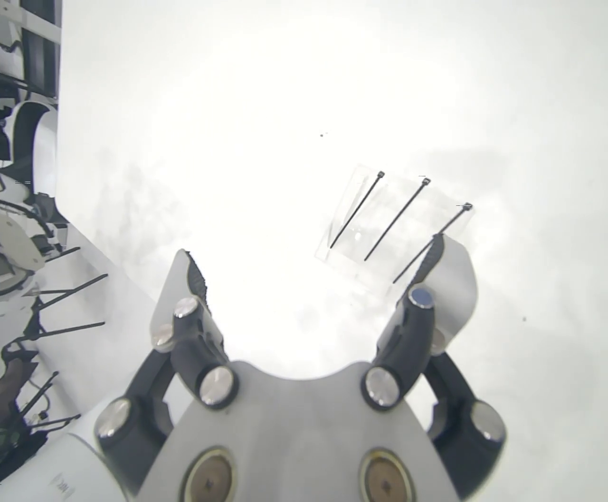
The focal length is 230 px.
> Is pixel [281, 33] farther from the camera than pixel [550, 178], or is it the other way around?
(A) pixel [550, 178]
(B) pixel [281, 33]
(B) pixel [281, 33]
> From where this photo was taken, how far away is pixel [445, 178]?
(A) 0.186 meters
(B) 0.114 meters
(A) 0.186 meters
> Is pixel [127, 226] or is pixel [197, 225] the farther one from the camera?
(A) pixel [197, 225]
(B) pixel [127, 226]
(B) pixel [127, 226]
